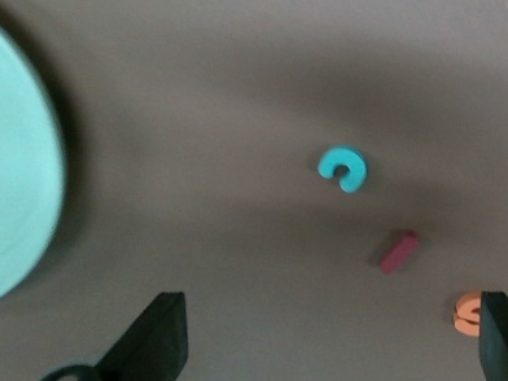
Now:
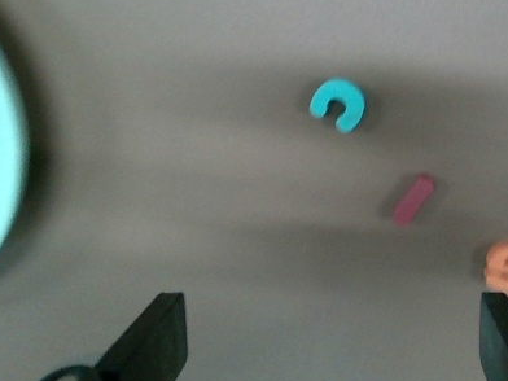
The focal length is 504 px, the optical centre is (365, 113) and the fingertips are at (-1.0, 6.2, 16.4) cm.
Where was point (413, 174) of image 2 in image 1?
[401, 231]
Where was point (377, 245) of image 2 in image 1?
[364, 287]
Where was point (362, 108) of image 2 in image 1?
[363, 175]
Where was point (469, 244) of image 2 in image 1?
[442, 293]
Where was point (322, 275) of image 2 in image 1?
[314, 308]
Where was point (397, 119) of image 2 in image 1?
[392, 184]
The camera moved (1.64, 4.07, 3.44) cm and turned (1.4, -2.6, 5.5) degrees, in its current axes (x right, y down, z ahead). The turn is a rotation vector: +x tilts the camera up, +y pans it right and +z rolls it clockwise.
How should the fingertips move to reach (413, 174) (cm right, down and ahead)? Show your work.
Same point in image 1: (401, 231)
Lens distortion: small
Corrected for the turn = (401, 231) rotated by (-1.4, 2.6, -5.5) degrees = (436, 240)
Shift in y = 240 - 174 = 66 px
Pixels from centre = 240 - 113 = 127 px
Depth = (focal length * move down - pixels from centre * move ahead) / shift = (504 * 4.07 - 127 * 3.44) / 66 = (2051.28 - 436.88) / 66 = 1614.4 / 66 = 24.5 cm
Right of the camera = (x - centre x) * depth / focal length = (413 - 365) * 24.5 / 504 = 2.3 cm
Down from the camera = (y - centre y) * depth / focal length = (174 - 113) * 24.5 / 504 = 3.0 cm
From the fingertips = (right, down, depth) - fingertips = (2.3, 3.0, 24.5) - (-1.0, 6.2, 16.4) = (3.3, -3.2, 8.1) cm
Between the fingers? no
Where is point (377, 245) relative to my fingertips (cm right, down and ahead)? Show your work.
Same point in image 1: (364, 287)
Lens distortion: small
Corrected for the turn = (364, 287) rotated by (-1.4, 2.6, -5.5) degrees = (404, 299)
Shift in y = 299 - 245 = 54 px
Pixels from centre = 299 - 113 = 186 px
Depth = (focal length * move down - pixels from centre * move ahead) / shift = (504 * 4.07 - 186 * 3.44) / 54 = (2051.28 - 639.84) / 54 = 1411.44 / 54 = 26.1 cm
Right of the camera = (x - centre x) * depth / focal length = (377 - 365) * 26.1 / 504 = 0.6 cm
Down from the camera = (y - centre y) * depth / focal length = (245 - 113) * 26.1 / 504 = 6.8 cm
From the fingertips = (right, down, depth) - fingertips = (0.6, 6.8, 26.1) - (-1.0, 6.2, 16.4) = (1.6, 0.6, 9.7) cm
Between the fingers? no
